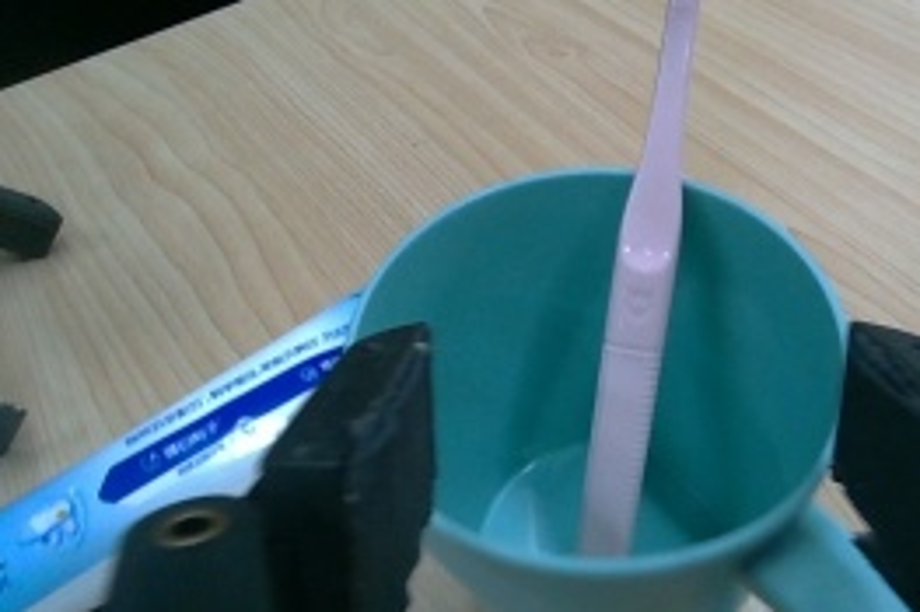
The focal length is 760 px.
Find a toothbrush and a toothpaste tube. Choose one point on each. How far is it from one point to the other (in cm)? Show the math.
Toothbrush: at (617, 456), depth ≈ 15.8 cm
Toothpaste tube: at (15, 575), depth ≈ 18.4 cm
Difference across the image ≈ 14.9 cm
Depth difference = 18.4 - 15.8 = 2.6 cm
Straight-line distance = √(difference across the image² + depth difference²) = √(14.9² + 2.6²) = 15.1 cm
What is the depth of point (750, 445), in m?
0.179
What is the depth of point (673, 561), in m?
0.105
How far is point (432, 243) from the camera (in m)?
0.150
